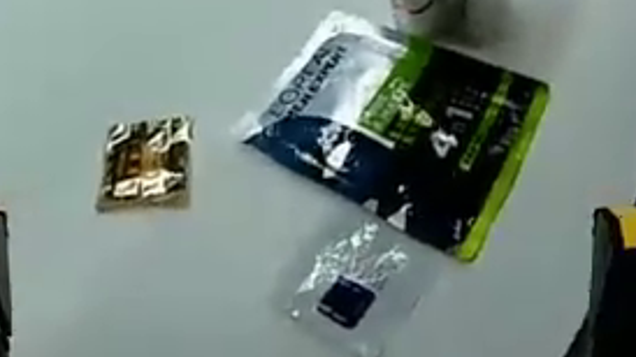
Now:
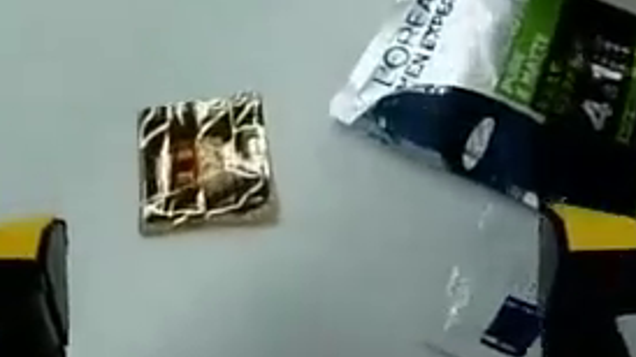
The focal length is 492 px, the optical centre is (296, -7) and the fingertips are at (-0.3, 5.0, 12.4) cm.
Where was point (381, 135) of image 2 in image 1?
[269, 151]
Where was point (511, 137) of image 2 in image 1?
[366, 158]
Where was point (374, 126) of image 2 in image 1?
[264, 144]
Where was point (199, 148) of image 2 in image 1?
[145, 153]
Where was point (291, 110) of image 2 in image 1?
[211, 129]
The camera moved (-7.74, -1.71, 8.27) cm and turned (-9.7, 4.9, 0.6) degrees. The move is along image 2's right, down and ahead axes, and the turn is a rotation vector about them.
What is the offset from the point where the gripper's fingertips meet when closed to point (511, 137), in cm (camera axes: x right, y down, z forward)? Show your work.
Same point in image 1: (366, 158)
Lens distortion: too large to triangulate
Depth by eye ≈ 19.1 cm
Right of the camera ≈ 9.3 cm
Down from the camera ≈ 6.2 cm
Offset = (right, down, depth) - fingertips = (9.3, 6.2, 19.1) - (-0.3, 5.0, 12.4) = (9.6, 1.2, 6.7) cm
If I closed now, would that point be between the fingertips? no
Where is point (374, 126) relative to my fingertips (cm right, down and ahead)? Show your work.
Same point in image 1: (264, 144)
Lens distortion: small
Corrected for the turn = (264, 144) rotated by (9.7, -4.9, -0.6) degrees = (224, 58)
Parallax in x = 224 - 374 = -150 px
Pixels from centre = 224 - 296 = -72 px
Depth = (focal length · move right - pixels from centre · move ahead) / parallax = (492 · (-7.74) - (-72) · 8.27) / (-150) = (-3808.08 - (-595.44)) / (-150) = -3212.64 / (-150) = 21.4 cm
Right of the camera ≈ 3.6 cm
Down from the camera ≈ 6.0 cm
Offset = (right, down, depth) - fingertips = (3.6, 6.0, 21.4) - (-0.3, 5.0, 12.4) = (3.9, 1.0, 9.0) cm
If I closed now, would that point be between the fingertips? no
